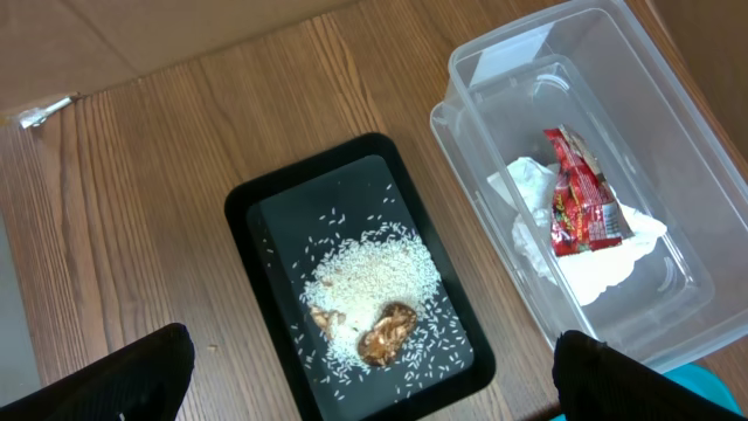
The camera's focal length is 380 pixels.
The brown food scrap at pixel (380, 344): how long, in cm? Round it.
7 centimetres
Is the brown food scrap at pixel (380, 344) more than 5 centimetres wide, edge to edge? Reply YES or NO.
NO
Okay, the red wrapper versus the black tray: which one's closer to the camera?
The red wrapper
